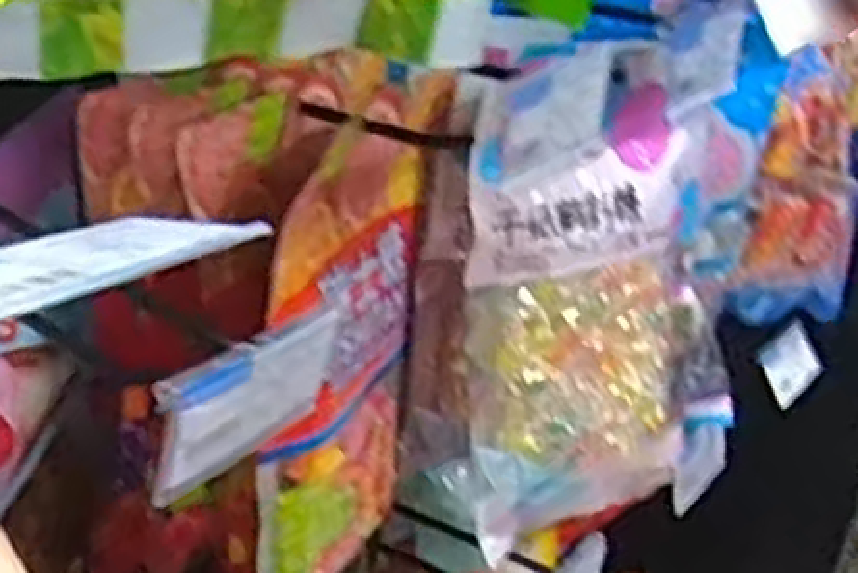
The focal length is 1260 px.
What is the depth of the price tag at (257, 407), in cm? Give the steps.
Edges: (338, 309), (154, 505)
Physical size ≈ 8.3 cm
Size in pixels = √((338 − 154)² + (505 − 309)²) = 269 px
Distance from the camera = focal length × physical size ÷ size in pixels = 1260 × 8.3 ÷ 269 = 38.9 cm
